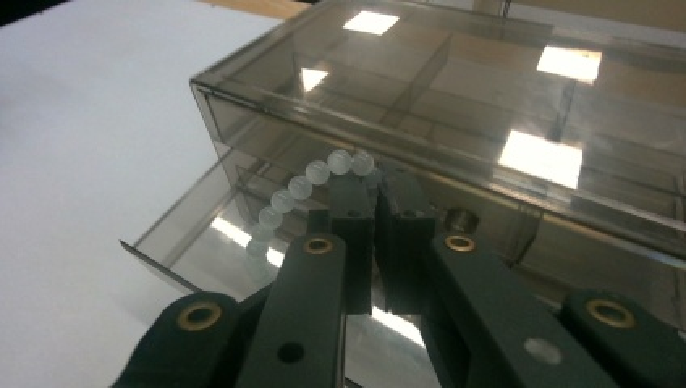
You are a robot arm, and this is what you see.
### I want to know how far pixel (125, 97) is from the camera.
The scene depth at pixel (125, 97) is 33.9 cm.

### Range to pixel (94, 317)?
Pixel (94, 317) sits 19.4 cm from the camera.

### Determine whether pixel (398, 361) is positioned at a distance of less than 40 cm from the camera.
Yes.

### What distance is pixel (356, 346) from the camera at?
By my estimate, pixel (356, 346) is 17.8 cm from the camera.

